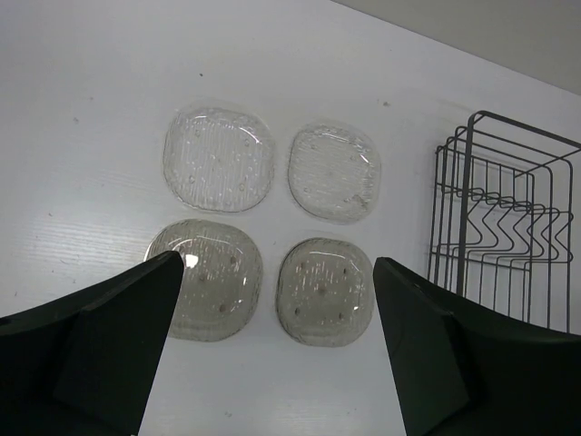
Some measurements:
[INFO] camera distance the spot at x=423, y=96 minus the spot at x=227, y=323: 14 centimetres
[INFO] camera-to-spot at x=185, y=50 distance: 47 centimetres
[INFO] more distant of the spot at x=513, y=322 / the spot at x=558, y=93: the spot at x=558, y=93
[INFO] lens-to-spot at x=411, y=342 distance: 10 centimetres
[INFO] the spot at x=482, y=339 depth estimate: 7 centimetres
